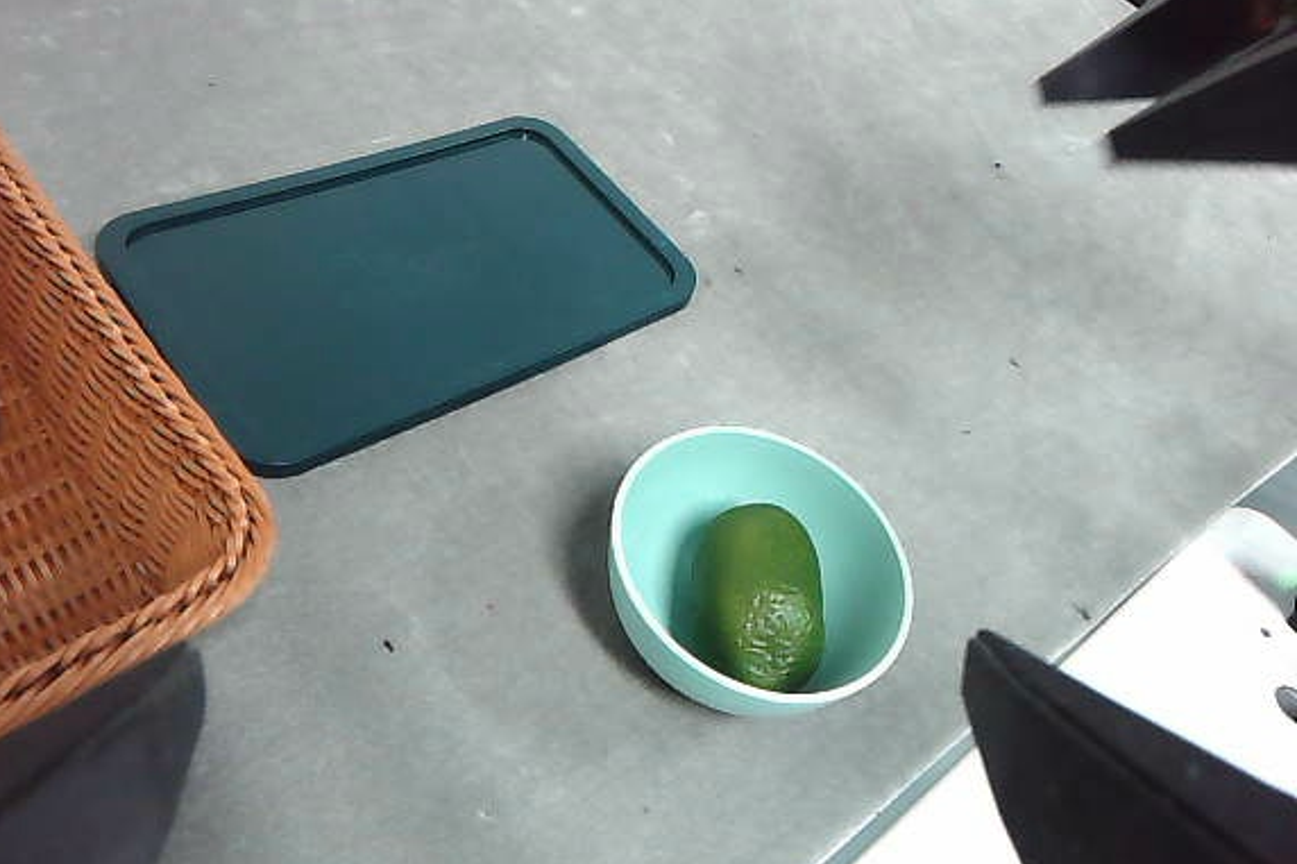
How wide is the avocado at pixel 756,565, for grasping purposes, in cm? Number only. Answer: 4.7
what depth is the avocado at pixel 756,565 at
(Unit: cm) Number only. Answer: 39.1
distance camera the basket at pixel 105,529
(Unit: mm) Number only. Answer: 381
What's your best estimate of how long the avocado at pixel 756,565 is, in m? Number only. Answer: 0.074
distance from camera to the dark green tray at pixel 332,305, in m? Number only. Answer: 0.481
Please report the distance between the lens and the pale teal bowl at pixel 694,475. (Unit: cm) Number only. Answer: 43.4
